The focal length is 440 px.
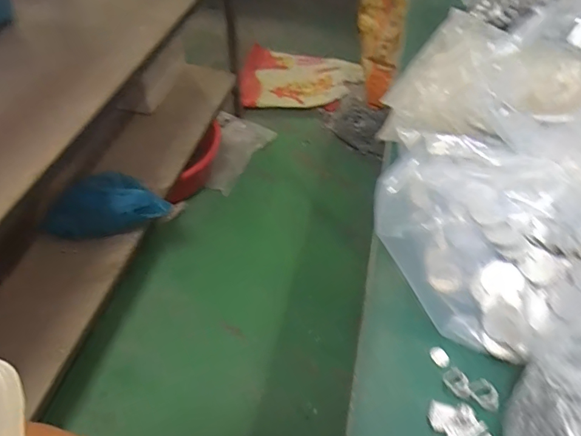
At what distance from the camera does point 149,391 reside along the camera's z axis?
1108 millimetres

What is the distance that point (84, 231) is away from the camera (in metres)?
1.038

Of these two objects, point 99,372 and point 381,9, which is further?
point 381,9

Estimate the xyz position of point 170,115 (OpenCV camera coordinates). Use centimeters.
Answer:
(-40.3, -34.3, 148.4)

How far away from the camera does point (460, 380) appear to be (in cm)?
41.1

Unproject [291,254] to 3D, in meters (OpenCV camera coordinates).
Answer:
(0.002, 0.107, 1.286)

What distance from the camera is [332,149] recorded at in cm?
158.9

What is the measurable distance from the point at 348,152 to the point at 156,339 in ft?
2.856

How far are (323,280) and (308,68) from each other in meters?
0.974

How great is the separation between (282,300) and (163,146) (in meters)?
0.601

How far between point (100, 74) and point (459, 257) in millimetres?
725

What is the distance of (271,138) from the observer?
1.656 meters

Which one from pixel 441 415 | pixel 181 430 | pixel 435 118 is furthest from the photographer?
pixel 181 430

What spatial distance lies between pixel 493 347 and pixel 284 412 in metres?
0.770

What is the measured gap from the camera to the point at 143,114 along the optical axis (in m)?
1.385

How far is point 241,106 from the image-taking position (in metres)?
1.638

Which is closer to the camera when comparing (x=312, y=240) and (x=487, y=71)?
(x=487, y=71)

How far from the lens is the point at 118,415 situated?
1.057 meters

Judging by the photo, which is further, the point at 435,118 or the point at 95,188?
the point at 95,188

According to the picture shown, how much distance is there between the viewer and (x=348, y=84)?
1.754 m

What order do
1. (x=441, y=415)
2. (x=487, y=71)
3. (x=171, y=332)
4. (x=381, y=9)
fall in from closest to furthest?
(x=441, y=415) < (x=487, y=71) < (x=171, y=332) < (x=381, y=9)

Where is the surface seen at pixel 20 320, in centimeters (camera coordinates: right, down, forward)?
(-54.7, 20.8, 89.8)

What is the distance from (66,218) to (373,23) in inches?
42.84
